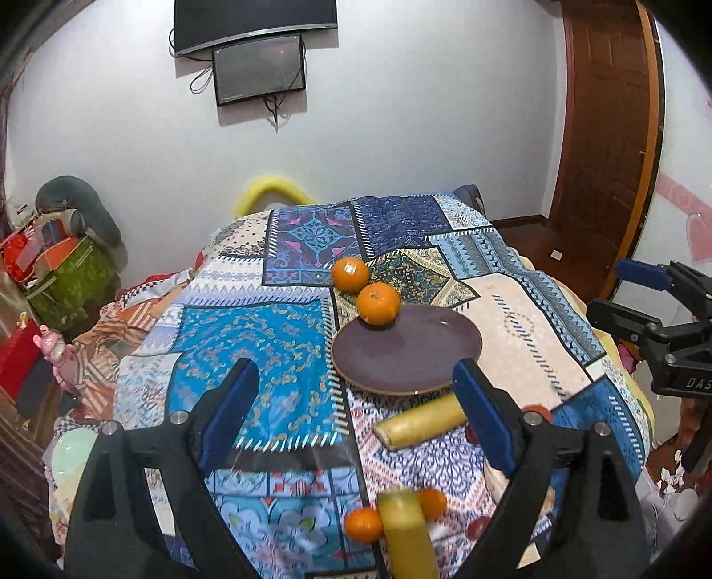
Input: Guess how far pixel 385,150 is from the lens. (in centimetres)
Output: 128.9 centimetres
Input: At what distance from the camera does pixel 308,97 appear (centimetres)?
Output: 102.1 centimetres
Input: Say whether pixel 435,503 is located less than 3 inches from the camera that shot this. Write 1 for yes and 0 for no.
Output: 0
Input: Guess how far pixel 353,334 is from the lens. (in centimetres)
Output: 36.4 centimetres
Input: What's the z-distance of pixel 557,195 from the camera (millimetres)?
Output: 1674 millimetres
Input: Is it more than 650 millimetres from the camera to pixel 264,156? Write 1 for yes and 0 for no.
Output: 1
